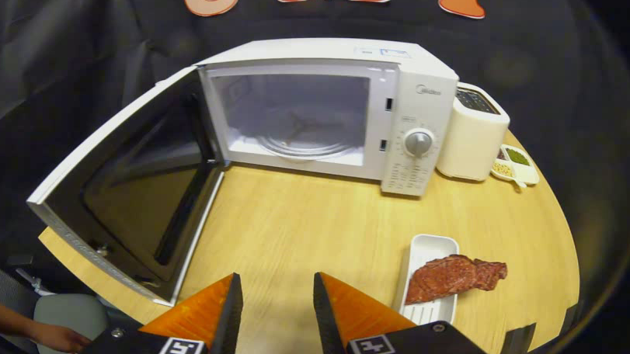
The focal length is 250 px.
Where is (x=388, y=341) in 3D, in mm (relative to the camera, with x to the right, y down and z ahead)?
(28, 64, 67)

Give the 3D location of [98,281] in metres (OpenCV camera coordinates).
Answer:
(-0.356, 0.212, 0.278)

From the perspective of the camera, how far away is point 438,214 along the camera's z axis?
38.7cm

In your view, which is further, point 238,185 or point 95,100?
point 95,100

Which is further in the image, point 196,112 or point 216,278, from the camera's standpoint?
point 196,112

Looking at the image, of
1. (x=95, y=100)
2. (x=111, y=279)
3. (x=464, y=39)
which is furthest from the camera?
(x=95, y=100)

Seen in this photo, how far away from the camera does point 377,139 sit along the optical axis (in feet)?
1.25

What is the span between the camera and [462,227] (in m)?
0.36

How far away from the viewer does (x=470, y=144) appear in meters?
0.39

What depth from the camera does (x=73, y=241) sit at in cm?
13.1

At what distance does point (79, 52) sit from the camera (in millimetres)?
489

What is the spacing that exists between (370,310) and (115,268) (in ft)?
0.73

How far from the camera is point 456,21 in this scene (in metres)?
0.51

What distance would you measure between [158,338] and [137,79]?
112.2cm

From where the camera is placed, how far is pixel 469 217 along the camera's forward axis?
37.5cm

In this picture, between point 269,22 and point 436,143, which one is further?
point 269,22

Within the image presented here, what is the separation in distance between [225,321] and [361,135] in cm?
46.3

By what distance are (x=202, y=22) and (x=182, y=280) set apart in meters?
0.93

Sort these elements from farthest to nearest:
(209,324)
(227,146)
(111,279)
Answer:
(227,146) > (111,279) > (209,324)

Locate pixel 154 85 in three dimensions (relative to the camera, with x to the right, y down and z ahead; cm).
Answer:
(-68.5, -47.0, 88.6)

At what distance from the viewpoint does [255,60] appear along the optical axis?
325 mm

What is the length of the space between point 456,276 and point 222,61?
458 mm

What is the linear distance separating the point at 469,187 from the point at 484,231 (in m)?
0.12
